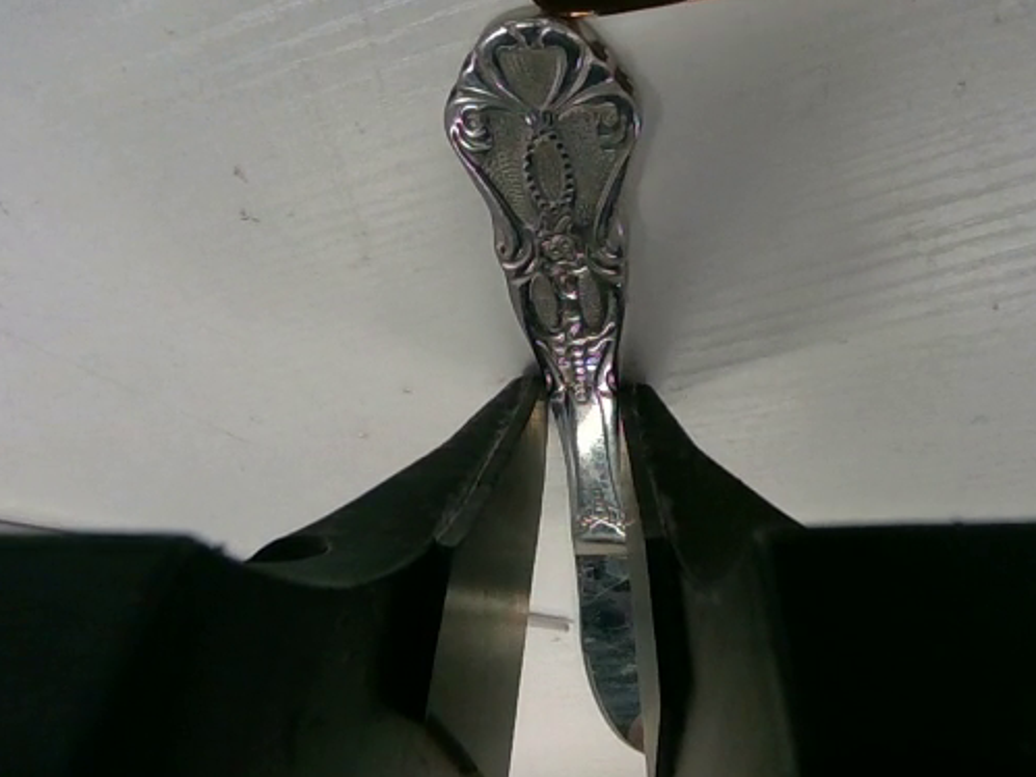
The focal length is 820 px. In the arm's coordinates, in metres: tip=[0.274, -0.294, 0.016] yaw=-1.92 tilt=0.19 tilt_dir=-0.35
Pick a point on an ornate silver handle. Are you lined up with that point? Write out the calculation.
Ornate silver handle: at (538, 113)
Where the gripper would land: (586, 396)
Gap right in the image: about -0.005 m
Gap up in the image: about 0.060 m
Image right, in the arm's axes = (cos(yaw), sin(yaw)) = (cos(-1.92), sin(-1.92)) = (-0.342, -0.940)
Image up, in the arm's axes = (-sin(yaw), cos(yaw)) = (0.940, -0.342)
Move = gap right * image right + gap up * image up = -0.005 * (-0.342, -0.940) + 0.060 * (0.940, -0.342) = (0.058, -0.016) m
Target = tip + move = (0.274, -0.294) + (0.058, -0.016) = (0.332, -0.310) m
Distance to move = sqrt(0.058^2 + (-0.016)^2) = 0.060 m
Lined up (within 0.02 m)? 0.060 >= 0.02, so no
